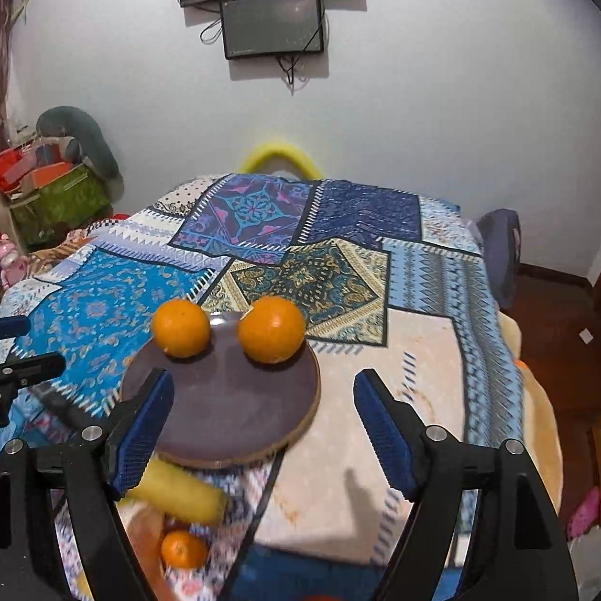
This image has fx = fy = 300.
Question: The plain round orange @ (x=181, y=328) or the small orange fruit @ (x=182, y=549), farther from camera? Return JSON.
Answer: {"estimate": "plain round orange"}

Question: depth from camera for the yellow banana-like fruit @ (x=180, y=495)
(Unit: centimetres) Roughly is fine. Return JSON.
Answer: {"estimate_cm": 17}

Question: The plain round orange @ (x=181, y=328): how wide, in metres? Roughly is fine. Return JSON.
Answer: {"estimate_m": 0.06}

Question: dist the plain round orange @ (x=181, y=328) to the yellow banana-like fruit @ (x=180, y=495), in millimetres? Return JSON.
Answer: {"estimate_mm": 167}

